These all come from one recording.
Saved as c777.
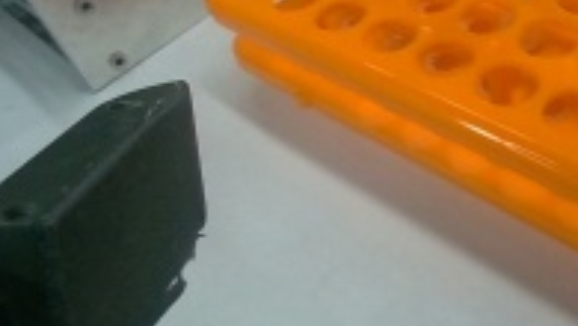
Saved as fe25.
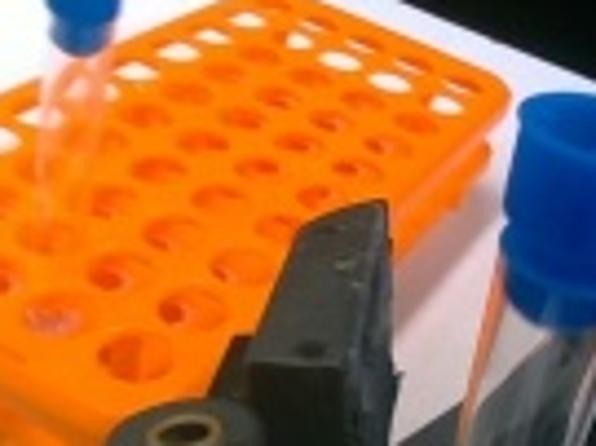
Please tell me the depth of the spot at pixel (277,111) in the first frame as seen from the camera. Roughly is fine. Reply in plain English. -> I'd estimate 27 cm.
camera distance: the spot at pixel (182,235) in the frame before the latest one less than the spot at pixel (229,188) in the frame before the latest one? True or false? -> true
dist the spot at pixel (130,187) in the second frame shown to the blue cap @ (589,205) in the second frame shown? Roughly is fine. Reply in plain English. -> approx 22 cm
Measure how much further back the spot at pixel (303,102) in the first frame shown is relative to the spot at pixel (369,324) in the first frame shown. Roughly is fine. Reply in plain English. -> Around 4 cm, I think.
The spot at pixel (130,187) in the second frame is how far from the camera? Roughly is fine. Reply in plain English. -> The camera is 29 cm from the spot at pixel (130,187) in the second frame.
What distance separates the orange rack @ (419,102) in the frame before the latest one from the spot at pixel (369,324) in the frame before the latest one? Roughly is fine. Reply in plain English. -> Somewhere around 7 cm.
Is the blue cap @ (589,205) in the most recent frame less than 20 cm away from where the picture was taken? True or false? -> true
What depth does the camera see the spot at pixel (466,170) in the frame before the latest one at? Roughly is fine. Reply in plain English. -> Somewhere near 19 cm.
